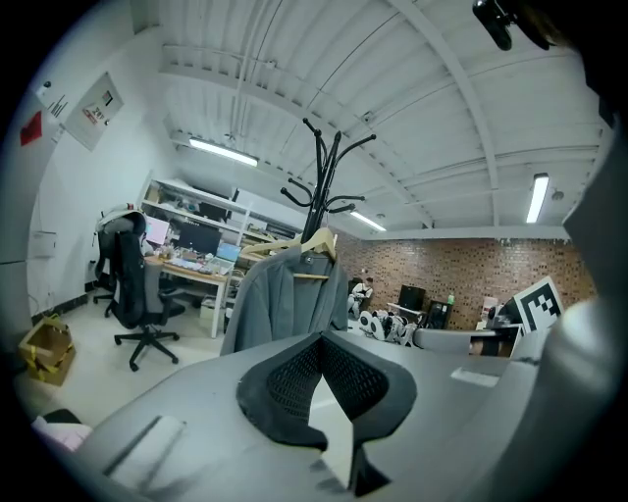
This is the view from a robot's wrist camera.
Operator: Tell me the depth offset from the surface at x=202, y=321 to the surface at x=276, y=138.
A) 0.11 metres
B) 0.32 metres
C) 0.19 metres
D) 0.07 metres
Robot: B) 0.32 metres
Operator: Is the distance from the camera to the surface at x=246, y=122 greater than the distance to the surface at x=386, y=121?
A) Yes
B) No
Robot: A) Yes
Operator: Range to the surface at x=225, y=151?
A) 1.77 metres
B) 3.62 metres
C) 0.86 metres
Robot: A) 1.77 metres
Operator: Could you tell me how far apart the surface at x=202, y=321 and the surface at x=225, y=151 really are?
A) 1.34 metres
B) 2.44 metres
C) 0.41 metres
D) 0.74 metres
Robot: B) 2.44 metres
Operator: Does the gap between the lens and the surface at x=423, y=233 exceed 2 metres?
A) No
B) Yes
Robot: B) Yes
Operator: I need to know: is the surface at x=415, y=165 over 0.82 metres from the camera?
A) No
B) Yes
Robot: B) Yes
